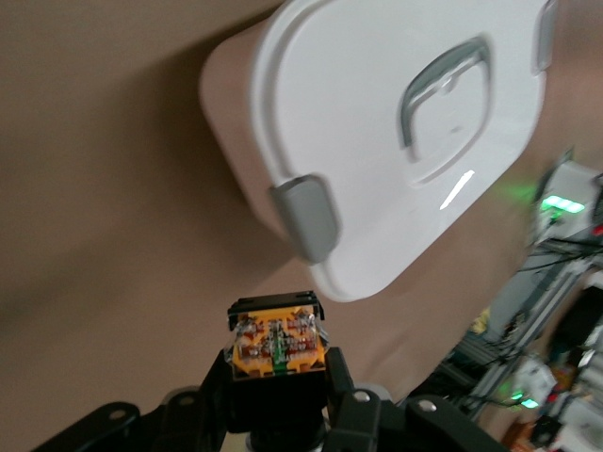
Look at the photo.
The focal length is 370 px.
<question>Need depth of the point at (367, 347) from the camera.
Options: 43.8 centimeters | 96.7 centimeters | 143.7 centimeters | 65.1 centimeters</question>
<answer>65.1 centimeters</answer>
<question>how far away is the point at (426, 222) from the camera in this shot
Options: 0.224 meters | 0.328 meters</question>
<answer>0.328 meters</answer>
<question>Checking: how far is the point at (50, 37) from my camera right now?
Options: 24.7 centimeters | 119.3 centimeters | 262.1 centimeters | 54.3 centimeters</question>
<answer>24.7 centimeters</answer>
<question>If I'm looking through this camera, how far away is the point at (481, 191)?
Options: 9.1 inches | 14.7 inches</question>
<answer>14.7 inches</answer>
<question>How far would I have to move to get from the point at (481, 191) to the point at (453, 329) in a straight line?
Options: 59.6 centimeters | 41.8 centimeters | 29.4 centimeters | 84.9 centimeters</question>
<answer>59.6 centimeters</answer>
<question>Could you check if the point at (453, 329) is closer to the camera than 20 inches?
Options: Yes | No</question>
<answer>No</answer>
